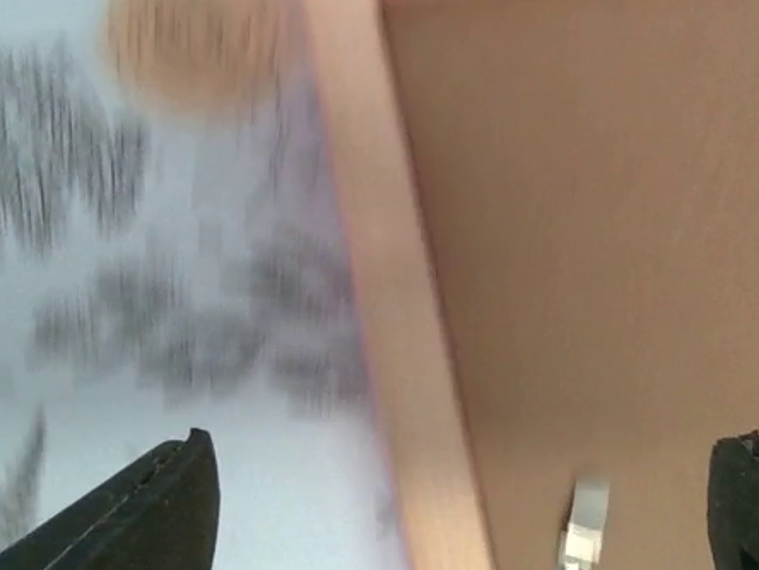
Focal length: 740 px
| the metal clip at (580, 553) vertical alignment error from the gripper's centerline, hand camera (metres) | down: 0.06 |
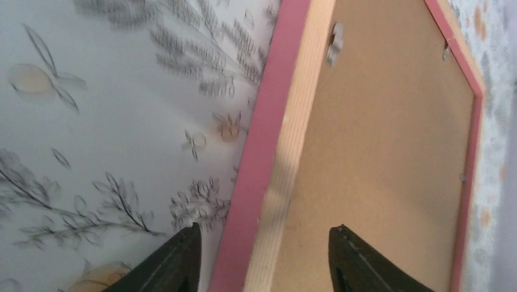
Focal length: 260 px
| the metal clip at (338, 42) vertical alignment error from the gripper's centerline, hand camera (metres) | up: 0.06 |
